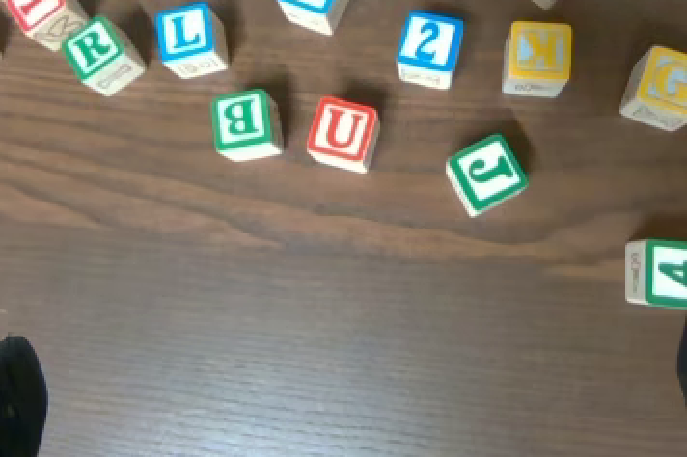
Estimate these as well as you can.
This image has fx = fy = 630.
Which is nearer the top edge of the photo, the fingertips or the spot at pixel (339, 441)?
the fingertips
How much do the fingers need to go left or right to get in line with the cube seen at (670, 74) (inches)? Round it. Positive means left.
-6
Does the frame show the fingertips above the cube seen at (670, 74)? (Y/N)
N
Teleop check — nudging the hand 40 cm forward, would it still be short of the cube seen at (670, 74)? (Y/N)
N
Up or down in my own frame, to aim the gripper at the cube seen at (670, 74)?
down
